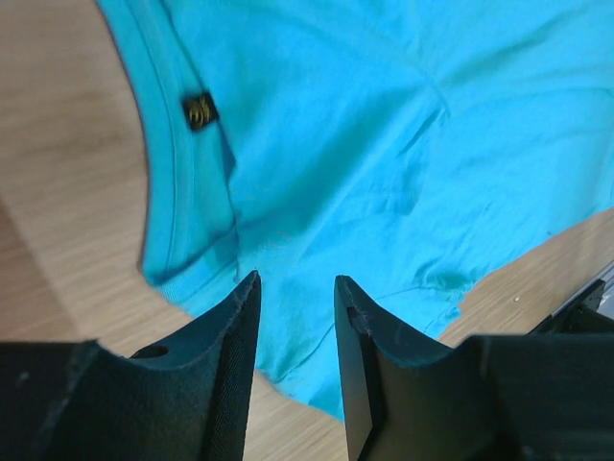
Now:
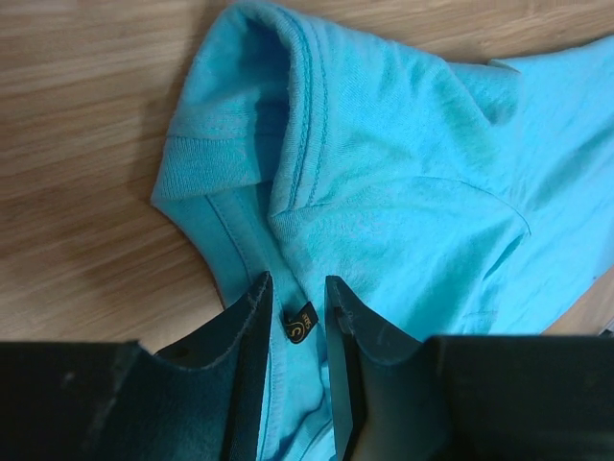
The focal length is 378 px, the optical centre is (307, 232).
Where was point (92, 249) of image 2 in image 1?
out of view
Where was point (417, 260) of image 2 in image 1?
[323, 91]
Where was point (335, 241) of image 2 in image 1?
[221, 31]
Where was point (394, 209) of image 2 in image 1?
[284, 21]
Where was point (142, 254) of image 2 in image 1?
out of view
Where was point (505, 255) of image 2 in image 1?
[431, 124]
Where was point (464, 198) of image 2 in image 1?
[364, 33]
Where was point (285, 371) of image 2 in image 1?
[191, 168]
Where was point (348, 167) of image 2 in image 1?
out of view
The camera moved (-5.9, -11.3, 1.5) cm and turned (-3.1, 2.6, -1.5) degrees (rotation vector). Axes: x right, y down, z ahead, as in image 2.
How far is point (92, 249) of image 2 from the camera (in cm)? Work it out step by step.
In image 1: out of view, so can't triangulate
Estimated depth ≈ 11.0 cm
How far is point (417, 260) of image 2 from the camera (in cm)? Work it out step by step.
In image 1: (323, 91)
Lens distortion: small
Corrected for the turn = (323, 91) rotated by (3.1, -2.6, 1.5) degrees = (310, 68)
Parallax in y = 68 − 260 = -192 px
Pixels from centre = 68 − 232 = -164 px
Depth = (focal length × move down − pixels from centre × move ahead) ÷ parallax = (378 × (-11.3) − (-164) × 1.5) ÷ (-192) = (-4271.4 − (-246)) ÷ (-192) = -4025.4 ÷ (-192) = 21.0 cm
